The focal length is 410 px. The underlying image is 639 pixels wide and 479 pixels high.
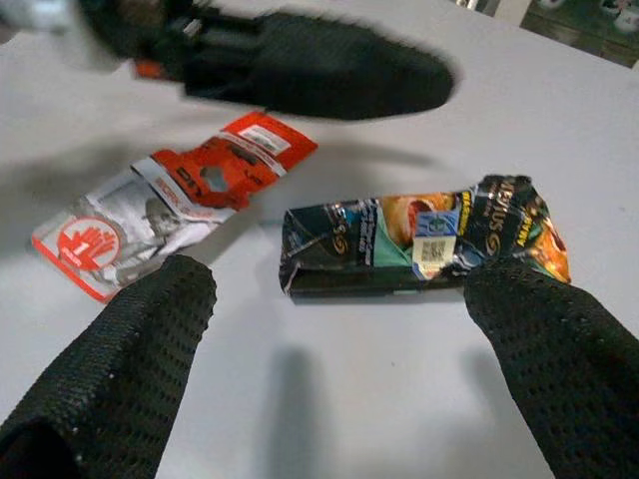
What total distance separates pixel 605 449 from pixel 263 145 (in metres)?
0.195

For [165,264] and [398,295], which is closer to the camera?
[165,264]

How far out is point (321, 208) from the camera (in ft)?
0.580

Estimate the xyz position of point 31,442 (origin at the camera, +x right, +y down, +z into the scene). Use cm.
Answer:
(-3.8, 2.8, 5.3)

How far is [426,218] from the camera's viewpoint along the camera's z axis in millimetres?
175

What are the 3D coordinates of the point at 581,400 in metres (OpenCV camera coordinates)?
(0.042, 0.027, 0.065)

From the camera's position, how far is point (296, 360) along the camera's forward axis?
0.544 ft

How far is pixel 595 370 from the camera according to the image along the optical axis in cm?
6.2

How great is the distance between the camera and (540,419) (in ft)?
0.245

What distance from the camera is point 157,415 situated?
0.230 feet

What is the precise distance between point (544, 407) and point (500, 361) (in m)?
0.016

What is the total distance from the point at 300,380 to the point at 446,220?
9.1 centimetres

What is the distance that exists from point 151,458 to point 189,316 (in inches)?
1.07

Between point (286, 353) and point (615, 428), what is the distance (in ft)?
0.406

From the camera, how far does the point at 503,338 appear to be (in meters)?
0.087

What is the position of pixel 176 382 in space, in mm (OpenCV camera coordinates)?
(-27, 29, 78)

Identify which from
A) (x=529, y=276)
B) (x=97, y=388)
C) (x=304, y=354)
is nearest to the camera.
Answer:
(x=97, y=388)

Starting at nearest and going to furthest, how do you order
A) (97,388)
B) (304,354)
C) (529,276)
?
(97,388), (529,276), (304,354)

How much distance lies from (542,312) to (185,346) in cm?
7.0

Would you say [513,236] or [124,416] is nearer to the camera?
[124,416]

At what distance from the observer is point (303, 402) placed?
0.514ft

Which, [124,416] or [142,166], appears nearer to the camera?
[124,416]

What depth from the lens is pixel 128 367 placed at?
6.2 centimetres
